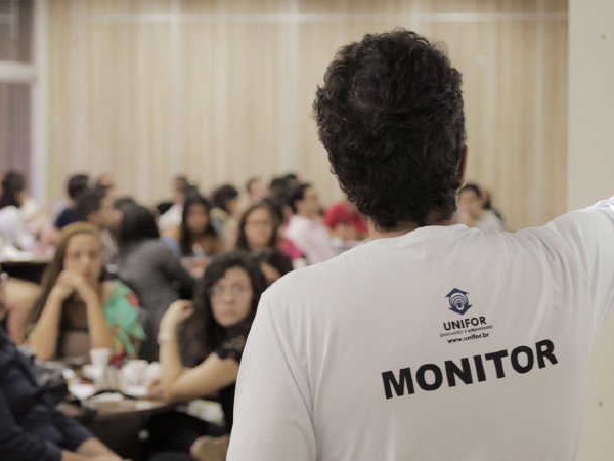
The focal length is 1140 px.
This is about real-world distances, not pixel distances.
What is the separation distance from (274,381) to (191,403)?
135 inches

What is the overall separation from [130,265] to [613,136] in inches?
205

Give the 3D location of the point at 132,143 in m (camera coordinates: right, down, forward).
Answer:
(-2.30, -1.14, 15.07)

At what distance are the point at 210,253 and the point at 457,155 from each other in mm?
7877

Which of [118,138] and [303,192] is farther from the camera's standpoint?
[118,138]

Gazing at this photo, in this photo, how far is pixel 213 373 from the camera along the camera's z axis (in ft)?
14.9

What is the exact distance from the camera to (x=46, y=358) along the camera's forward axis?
574 cm

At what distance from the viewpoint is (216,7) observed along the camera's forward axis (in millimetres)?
14947

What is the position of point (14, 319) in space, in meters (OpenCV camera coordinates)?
(-1.66, 0.50, 6.52)

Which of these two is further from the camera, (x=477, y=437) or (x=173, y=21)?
(x=173, y=21)

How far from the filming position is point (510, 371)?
147cm

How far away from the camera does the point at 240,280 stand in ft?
15.6

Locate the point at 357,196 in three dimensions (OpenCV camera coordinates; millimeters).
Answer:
(67, -45, 1508)

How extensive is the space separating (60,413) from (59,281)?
1623mm

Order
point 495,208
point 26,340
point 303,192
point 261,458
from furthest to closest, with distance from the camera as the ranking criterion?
1. point 495,208
2. point 303,192
3. point 26,340
4. point 261,458

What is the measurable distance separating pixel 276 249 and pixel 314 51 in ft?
27.1

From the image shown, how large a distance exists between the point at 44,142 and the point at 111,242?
23.2 feet

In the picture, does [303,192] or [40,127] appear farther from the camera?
[40,127]

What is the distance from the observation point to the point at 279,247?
763 centimetres

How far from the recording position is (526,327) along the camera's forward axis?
1477 mm

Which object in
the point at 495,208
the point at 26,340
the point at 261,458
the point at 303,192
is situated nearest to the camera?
the point at 261,458

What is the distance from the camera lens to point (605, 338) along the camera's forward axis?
2626mm

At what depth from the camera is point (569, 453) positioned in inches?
59.5
